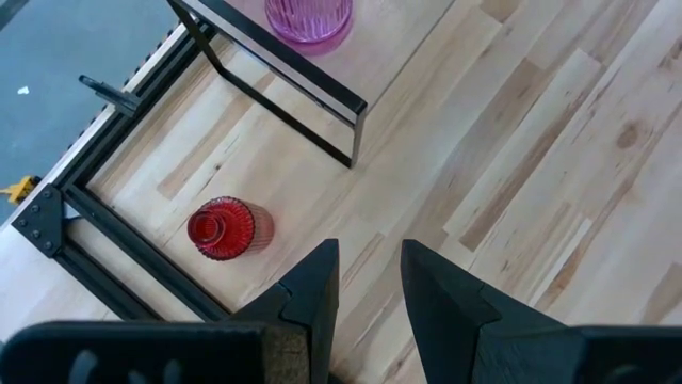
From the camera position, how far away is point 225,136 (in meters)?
0.412

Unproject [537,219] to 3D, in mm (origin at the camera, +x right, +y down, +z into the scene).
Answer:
(223, 28, 394)

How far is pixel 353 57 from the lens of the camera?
266 millimetres

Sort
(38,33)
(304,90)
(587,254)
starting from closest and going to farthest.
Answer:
(304,90), (587,254), (38,33)

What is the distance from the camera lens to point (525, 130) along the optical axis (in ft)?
1.335

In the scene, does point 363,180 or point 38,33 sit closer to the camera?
point 363,180

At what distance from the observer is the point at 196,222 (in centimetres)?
27.8

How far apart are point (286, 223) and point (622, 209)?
38.9 centimetres

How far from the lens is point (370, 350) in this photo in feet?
1.247

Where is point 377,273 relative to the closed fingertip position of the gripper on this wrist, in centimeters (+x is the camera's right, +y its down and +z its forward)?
(2.9, 7.0, 28.0)

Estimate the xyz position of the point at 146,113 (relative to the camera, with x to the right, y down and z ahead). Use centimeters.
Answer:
(-23.7, -9.8, 41.3)

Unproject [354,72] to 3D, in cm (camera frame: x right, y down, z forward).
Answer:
(0.8, -9.4, 26.4)

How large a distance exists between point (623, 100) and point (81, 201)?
643 millimetres

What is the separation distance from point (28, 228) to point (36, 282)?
0.065m

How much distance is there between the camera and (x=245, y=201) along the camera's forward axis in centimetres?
40.2

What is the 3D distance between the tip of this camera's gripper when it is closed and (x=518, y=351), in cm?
6.3

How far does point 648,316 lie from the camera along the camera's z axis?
379 millimetres

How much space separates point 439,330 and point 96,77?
163.8 centimetres

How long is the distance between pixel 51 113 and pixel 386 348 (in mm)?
1544

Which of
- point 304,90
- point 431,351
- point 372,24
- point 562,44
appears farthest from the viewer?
point 562,44

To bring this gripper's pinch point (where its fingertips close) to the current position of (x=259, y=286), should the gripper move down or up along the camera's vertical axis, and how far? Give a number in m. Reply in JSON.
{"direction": "down", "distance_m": 0.084}

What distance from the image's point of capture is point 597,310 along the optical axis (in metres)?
0.381

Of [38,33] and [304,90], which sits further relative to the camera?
[38,33]

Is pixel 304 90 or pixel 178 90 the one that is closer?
pixel 304 90

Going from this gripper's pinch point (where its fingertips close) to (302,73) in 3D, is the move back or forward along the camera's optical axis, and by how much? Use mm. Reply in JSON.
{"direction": "forward", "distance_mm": 122}

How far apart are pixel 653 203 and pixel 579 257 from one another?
110mm

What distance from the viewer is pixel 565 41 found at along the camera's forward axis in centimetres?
41.9
